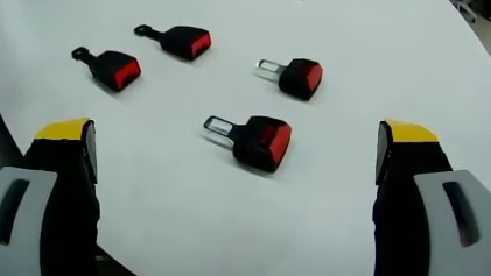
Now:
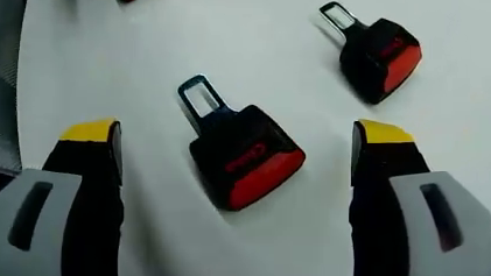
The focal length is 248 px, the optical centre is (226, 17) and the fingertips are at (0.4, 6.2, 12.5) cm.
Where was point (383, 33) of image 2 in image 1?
[297, 64]
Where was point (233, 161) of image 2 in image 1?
[262, 137]
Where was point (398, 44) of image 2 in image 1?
[308, 66]
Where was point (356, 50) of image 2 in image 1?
[286, 76]
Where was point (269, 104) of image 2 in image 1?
[260, 113]
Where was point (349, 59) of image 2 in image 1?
[284, 82]
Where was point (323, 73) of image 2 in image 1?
[271, 95]
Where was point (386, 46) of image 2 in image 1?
[302, 69]
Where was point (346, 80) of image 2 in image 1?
[287, 94]
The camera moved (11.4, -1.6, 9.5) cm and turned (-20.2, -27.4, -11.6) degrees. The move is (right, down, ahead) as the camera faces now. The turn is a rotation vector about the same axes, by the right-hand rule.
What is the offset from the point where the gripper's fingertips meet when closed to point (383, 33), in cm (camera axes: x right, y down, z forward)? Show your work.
In image 1: (297, 64)
Lens distortion: too large to triangulate
Estimated depth ≈ 14.4 cm
Right of the camera ≈ 10.7 cm
Down from the camera ≈ 1.0 cm
From the fingertips = (right, down, depth) - fingertips = (10.7, 1.0, 14.4) - (0.4, 6.2, 12.5) = (10.3, -5.2, 1.9) cm
Between the fingers? no
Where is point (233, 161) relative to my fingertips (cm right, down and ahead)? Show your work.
In image 1: (262, 137)
Lens distortion: noticeable, but triangulation still works here
Without the rotation = (262, 137) rotated by (20.2, 27.4, 11.6) degrees = (371, 70)
Disparity in x = 371 - 233 = 138 px
Pixels from centre = 371 - 226 = 145 px
Depth = (focal length · move right - pixels from centre · move ahead) / disparity = (248 · 11.4 - 145 · 9.5) / 138 = (2827.2 - 1377.5) / 138 = 1449.7 / 138 = 10.5 cm
Right of the camera ≈ 0.4 cm
Down from the camera ≈ 6.9 cm
From the fingertips = (right, down, depth) - fingertips = (0.4, 6.9, 10.5) - (0.4, 6.2, 12.5) = (0.0, 0.7, -2.0) cm
Between the fingers? yes
